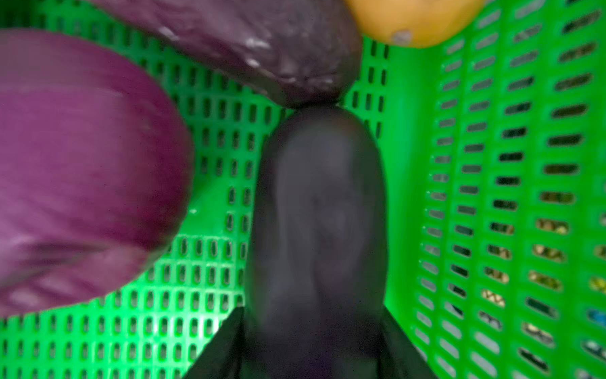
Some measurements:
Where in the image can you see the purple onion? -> (69, 172)
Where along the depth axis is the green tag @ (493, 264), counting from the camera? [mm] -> This photo doesn't show any green tag.
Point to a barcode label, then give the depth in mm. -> This photo doesn't show any barcode label.
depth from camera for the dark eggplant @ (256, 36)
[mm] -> around 65 mm
